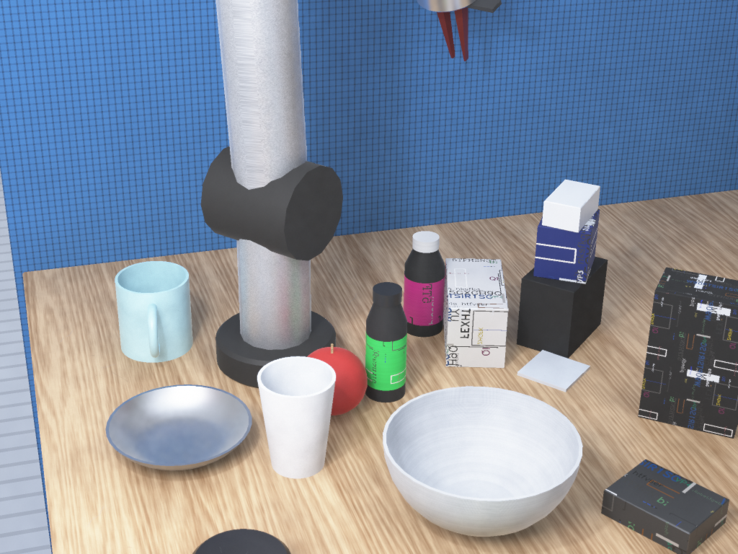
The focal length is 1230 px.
- Which is nearer in depth, the spot at pixel (451,84) or the box at (571,205)?
- the box at (571,205)
- I want to know how far the bottle at (386,344) is from the camera. (Unit: meters)
- approx. 1.25 m
- If I'm looking through this camera, how far away is the spot at pixel (303,332), in meters?
- approx. 1.32 m
- Camera-to-spot at pixel (190,454) range, in meters?
- approx. 1.19 m
- what is distance of the spot at pixel (393,439) to the camera
(Unit: meters)
- approx. 1.13 m
